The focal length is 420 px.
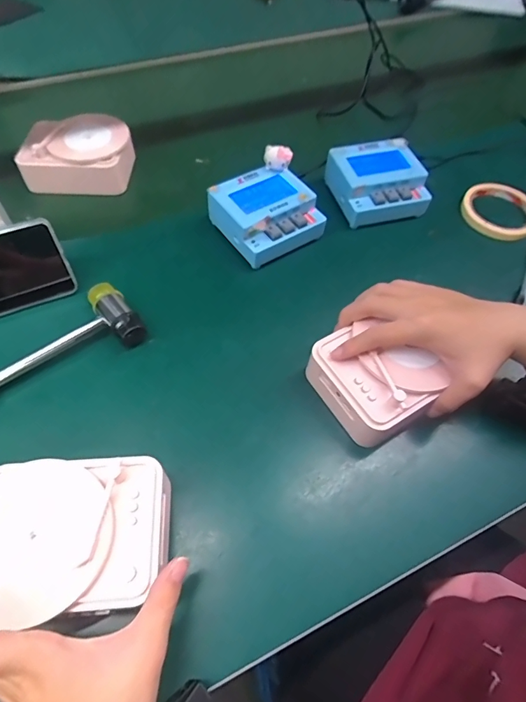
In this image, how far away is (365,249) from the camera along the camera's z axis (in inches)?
20.98

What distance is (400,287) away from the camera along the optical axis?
38.1 centimetres

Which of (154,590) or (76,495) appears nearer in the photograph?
(154,590)

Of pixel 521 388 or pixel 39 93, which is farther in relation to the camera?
pixel 39 93

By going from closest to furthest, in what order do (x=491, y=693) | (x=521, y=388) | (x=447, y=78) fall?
1. (x=491, y=693)
2. (x=521, y=388)
3. (x=447, y=78)

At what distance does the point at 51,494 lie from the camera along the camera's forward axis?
29.6 centimetres

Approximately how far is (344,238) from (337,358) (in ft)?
0.71

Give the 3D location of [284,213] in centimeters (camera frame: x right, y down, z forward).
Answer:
(2.4, -15.2, 46.7)

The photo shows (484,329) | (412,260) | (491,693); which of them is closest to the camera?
(491,693)

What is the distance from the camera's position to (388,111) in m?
0.69

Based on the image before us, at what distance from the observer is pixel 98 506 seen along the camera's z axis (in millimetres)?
293

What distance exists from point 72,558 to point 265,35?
52.71 inches

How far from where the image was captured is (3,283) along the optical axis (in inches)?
22.92

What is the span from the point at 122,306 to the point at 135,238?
10.2cm

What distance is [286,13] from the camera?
3.475 feet

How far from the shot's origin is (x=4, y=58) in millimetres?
783

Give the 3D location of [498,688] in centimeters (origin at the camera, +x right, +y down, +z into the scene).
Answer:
(14.4, 20.7, 25.9)

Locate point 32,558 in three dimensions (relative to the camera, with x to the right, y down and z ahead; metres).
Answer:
(-0.149, 0.134, 0.273)

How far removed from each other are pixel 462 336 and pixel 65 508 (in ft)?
1.06

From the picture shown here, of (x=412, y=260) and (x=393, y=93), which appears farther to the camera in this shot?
(x=393, y=93)

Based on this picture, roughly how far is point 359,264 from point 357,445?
26.0 centimetres

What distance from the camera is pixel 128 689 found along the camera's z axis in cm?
24.1

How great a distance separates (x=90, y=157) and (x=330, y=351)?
0.40m
